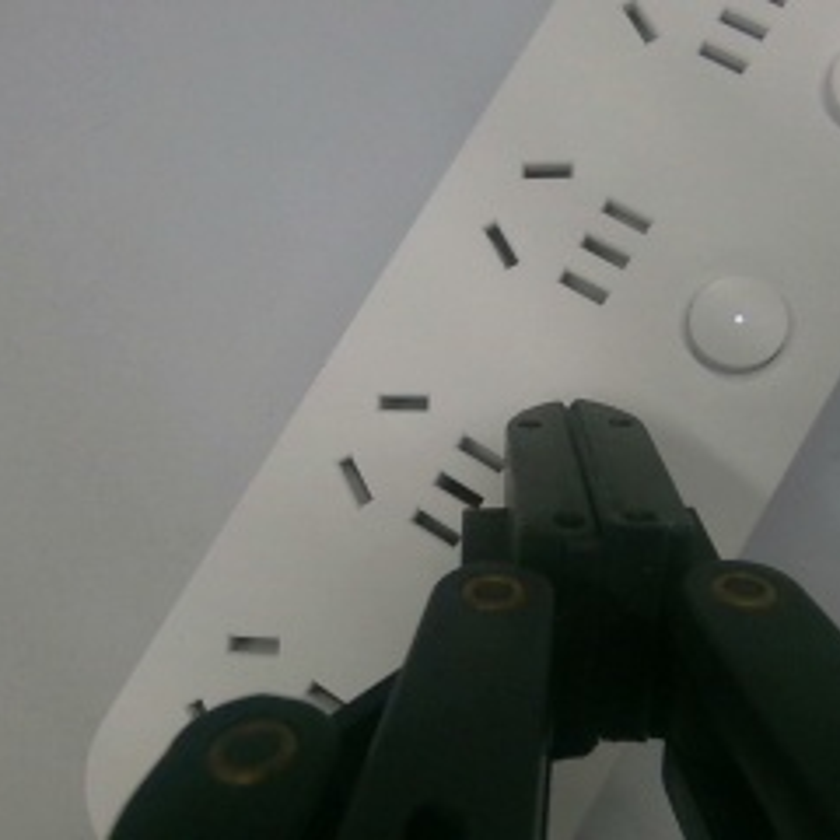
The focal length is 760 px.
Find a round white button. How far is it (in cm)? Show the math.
Location: (736, 309)
Endpoints: (687, 325), (789, 325)
Size in pixels = 789 - 687 = 102 px
Physical size: about 1.4 cm
Distance = focal length * physical size / size in pixels = 760 * 1.4 / 102 = 10.4 cm
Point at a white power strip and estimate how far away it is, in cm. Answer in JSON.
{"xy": [652, 253], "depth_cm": 11.3}
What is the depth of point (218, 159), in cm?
15.8
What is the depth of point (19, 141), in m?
0.165
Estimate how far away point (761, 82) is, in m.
0.115
